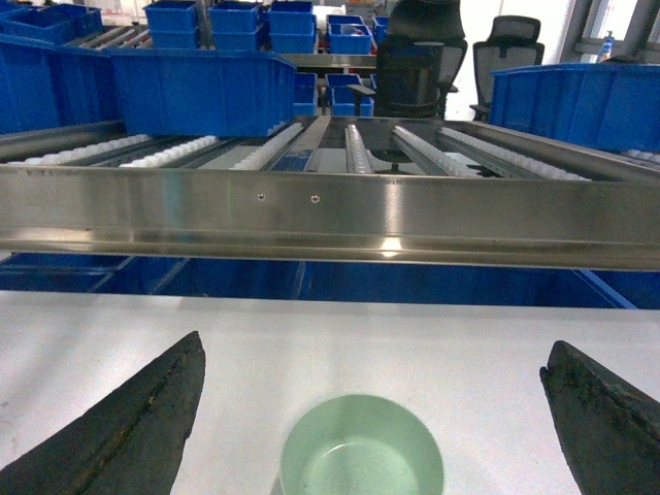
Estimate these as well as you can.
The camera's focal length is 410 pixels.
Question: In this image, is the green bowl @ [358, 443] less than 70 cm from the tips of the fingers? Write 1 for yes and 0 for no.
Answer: 1

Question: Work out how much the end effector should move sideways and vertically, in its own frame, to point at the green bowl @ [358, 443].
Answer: 0.6 cm right, 24.7 cm down

